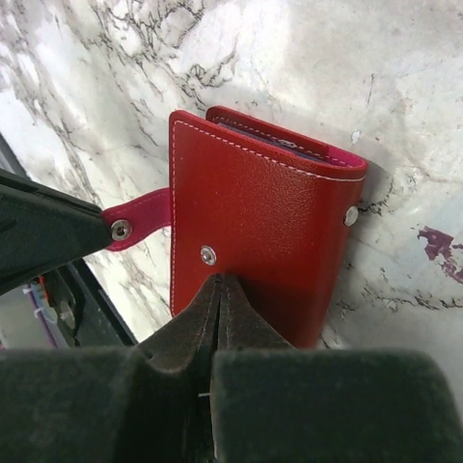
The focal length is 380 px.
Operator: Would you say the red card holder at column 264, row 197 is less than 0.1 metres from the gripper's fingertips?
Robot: yes
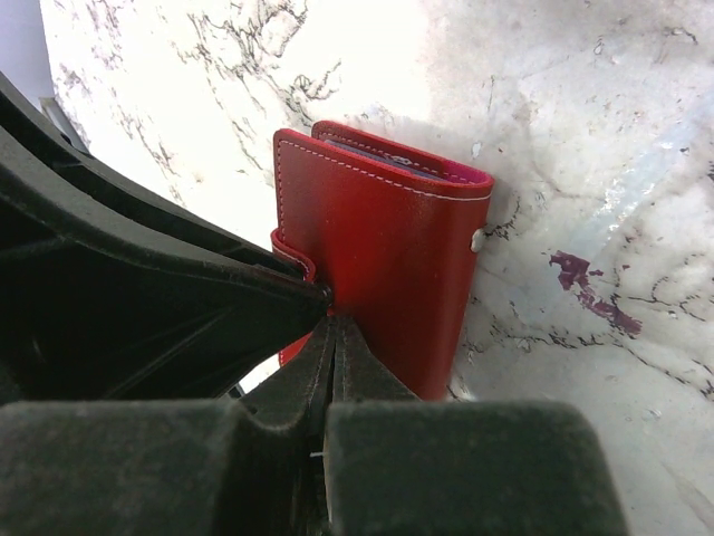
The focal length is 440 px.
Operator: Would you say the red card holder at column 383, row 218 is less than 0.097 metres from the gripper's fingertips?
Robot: yes
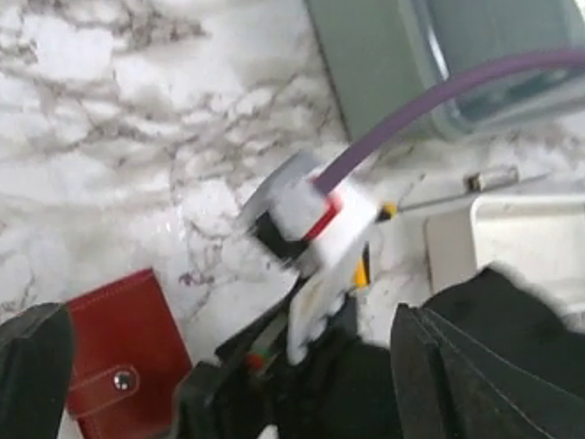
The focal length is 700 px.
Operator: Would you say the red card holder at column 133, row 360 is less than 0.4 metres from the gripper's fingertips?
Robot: yes
